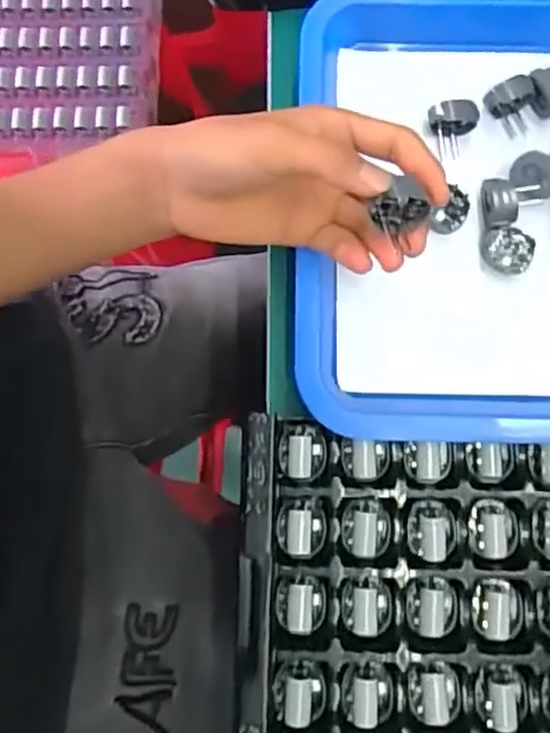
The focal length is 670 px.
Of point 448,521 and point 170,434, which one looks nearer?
point 448,521

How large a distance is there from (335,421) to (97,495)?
0.751 feet

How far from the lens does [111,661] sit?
0.480 m

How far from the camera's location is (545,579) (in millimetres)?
355

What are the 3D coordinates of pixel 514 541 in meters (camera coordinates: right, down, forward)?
(0.125, 0.087, 0.362)

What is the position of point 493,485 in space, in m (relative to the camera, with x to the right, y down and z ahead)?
(0.114, 0.058, 0.358)

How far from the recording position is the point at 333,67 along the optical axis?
40.1cm

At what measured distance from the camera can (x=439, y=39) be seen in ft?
1.267

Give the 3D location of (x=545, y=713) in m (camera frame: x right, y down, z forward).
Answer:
(0.134, 0.167, 0.358)

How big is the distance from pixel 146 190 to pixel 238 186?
0.047 m

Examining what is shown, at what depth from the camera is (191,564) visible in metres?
0.513

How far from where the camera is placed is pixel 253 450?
0.352 meters

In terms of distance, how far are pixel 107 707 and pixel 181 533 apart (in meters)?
0.113

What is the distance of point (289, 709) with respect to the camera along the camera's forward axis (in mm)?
357

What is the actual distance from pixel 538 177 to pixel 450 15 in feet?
0.371

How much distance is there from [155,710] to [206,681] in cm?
3.7

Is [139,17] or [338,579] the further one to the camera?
[139,17]

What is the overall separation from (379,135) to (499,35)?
151 mm

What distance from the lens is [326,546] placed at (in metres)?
0.360

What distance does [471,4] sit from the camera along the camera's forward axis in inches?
14.46
